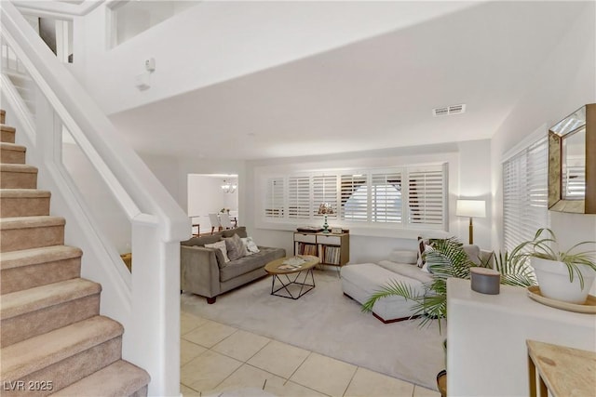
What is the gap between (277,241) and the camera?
6090 millimetres

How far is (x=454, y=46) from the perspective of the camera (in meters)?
1.53

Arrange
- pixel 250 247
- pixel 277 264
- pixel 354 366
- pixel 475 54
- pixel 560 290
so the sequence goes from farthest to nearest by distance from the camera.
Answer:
pixel 250 247 → pixel 277 264 → pixel 354 366 → pixel 475 54 → pixel 560 290

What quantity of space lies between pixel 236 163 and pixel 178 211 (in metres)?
5.45

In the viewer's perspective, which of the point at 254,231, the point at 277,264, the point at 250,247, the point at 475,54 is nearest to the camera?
the point at 475,54

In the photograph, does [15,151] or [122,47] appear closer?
[15,151]

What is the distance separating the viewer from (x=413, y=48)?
1.55 meters

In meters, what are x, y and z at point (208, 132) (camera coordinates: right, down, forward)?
(-1.20, -0.88, 3.52)

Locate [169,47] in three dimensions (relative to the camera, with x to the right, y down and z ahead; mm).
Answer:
(-1105, -1302, 2279)

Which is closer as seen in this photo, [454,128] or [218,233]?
[454,128]

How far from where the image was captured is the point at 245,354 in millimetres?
2453

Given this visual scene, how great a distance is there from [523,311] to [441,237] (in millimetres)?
3519

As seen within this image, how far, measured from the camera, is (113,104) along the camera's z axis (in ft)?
8.96

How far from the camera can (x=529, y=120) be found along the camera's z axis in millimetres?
2125

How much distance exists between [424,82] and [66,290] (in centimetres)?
254

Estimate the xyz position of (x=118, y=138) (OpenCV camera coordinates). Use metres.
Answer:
(-0.90, -0.30, 1.33)

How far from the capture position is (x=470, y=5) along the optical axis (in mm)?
1222

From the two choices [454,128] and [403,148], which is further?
[403,148]

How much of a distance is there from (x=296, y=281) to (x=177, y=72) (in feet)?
11.8

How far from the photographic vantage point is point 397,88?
2.10m

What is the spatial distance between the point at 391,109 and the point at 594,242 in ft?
6.01

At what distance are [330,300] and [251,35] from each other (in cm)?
329

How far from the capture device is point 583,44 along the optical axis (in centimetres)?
130
